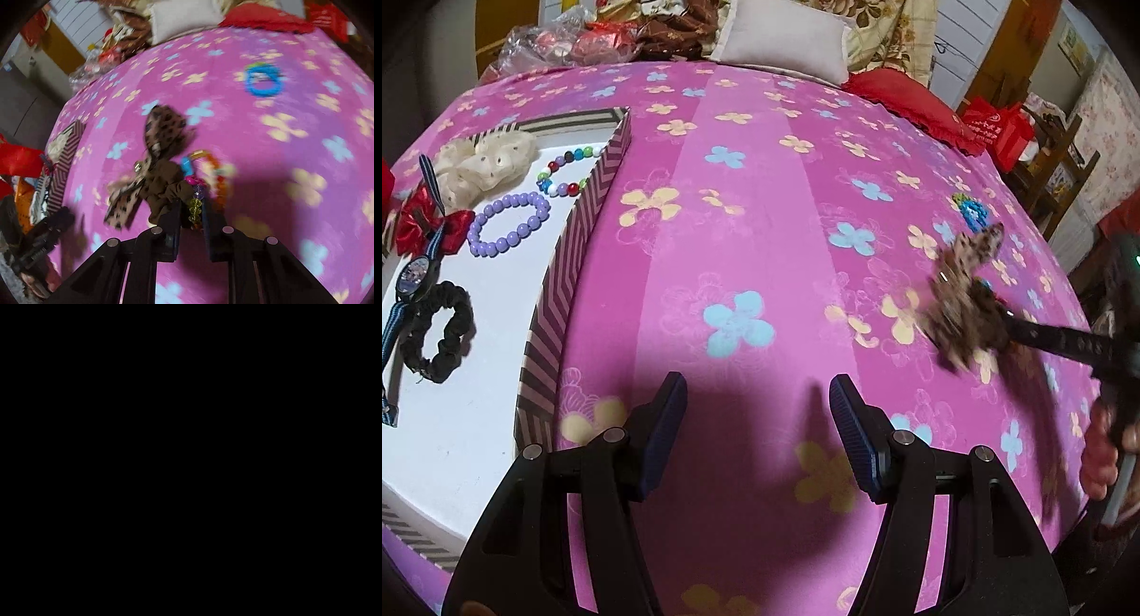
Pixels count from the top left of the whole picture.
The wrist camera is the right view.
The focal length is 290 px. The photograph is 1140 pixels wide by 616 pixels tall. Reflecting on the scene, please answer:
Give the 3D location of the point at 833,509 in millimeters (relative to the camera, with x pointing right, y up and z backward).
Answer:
(35, -94, -111)

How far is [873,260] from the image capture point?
205 millimetres

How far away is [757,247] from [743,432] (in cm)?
11.3

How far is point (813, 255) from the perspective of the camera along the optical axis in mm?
192

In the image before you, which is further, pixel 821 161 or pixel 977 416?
pixel 821 161

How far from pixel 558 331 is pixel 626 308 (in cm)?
3.9

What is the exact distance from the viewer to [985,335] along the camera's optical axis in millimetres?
160

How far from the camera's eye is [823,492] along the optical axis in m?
0.115

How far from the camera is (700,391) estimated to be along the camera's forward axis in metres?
0.129

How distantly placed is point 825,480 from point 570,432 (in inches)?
4.71

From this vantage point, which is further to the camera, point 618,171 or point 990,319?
point 618,171

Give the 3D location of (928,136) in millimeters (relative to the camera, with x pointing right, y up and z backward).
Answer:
(384, 392, -509)

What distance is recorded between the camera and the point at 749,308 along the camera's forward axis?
0.159 meters

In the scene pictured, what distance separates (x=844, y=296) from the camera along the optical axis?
0.590 ft

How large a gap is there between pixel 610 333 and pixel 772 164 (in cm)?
20.3

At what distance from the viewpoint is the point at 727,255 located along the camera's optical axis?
17.5 centimetres

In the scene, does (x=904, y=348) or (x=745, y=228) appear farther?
(x=745, y=228)
